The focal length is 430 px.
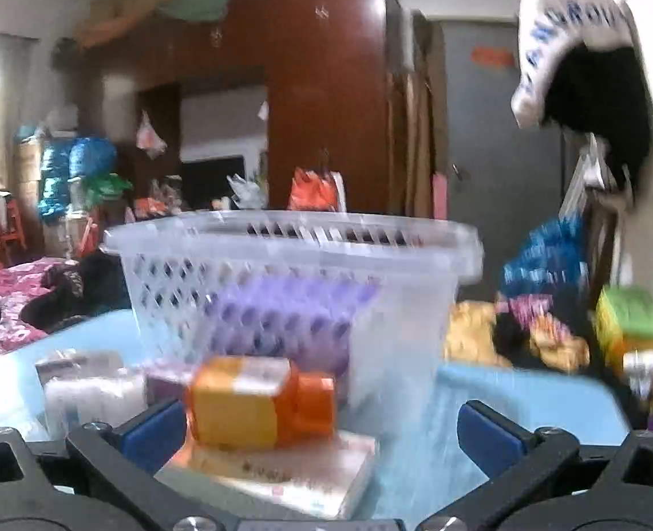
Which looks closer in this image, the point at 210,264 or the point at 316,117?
the point at 210,264

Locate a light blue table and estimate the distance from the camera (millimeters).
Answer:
(528, 405), 300 millimeters

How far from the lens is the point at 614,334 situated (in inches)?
35.56

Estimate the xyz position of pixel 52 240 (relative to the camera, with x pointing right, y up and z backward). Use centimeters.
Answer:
(-218.0, 24.8, -291.1)

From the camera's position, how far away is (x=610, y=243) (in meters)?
1.326

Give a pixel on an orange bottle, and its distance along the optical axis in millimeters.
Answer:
(260, 399), 200 millimeters

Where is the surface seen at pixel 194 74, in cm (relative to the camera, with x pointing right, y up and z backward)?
(-92.8, 137.3, -272.8)

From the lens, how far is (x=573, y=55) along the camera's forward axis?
988 mm

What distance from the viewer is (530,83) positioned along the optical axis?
104.4 cm

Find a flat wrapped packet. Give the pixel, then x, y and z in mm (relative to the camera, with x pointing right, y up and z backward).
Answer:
(283, 474), at (-21, -102, -191)

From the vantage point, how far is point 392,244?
15.74 inches

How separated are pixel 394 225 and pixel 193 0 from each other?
10.182ft

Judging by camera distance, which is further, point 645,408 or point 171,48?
point 171,48

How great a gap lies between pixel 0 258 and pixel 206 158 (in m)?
1.789

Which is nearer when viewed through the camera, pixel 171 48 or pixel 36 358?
pixel 36 358

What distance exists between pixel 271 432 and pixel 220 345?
109 mm

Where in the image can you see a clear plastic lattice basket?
(294, 284)

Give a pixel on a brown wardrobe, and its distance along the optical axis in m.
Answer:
[328,107], 2.451 m

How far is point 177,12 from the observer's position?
8.702 ft

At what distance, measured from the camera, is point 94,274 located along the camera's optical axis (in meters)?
1.351

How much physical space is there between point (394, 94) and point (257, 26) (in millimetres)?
1030

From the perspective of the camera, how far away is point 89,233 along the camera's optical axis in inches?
108.35
